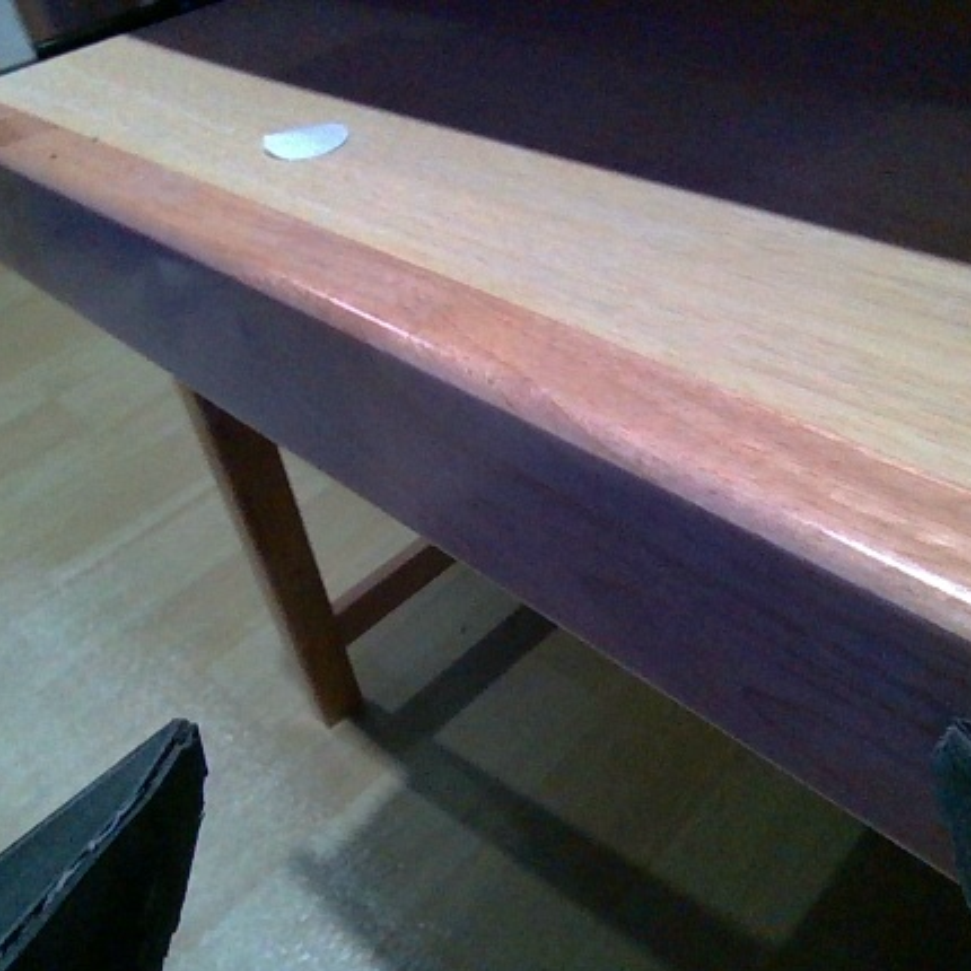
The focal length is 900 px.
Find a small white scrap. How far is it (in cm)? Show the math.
Pixel: (305, 138)
Edges: (266, 151), (347, 134)
Size in pixels = √((347 − 266)² + (151 − 134)²) = 83 px
Actual size ≈ 2.4 cm
Depth = focal length × actual size / size in pixels = 900 × 2.4 / 83 = 26.0 cm
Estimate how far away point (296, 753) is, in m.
0.89
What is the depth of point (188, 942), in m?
0.77
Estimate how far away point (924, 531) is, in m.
0.10
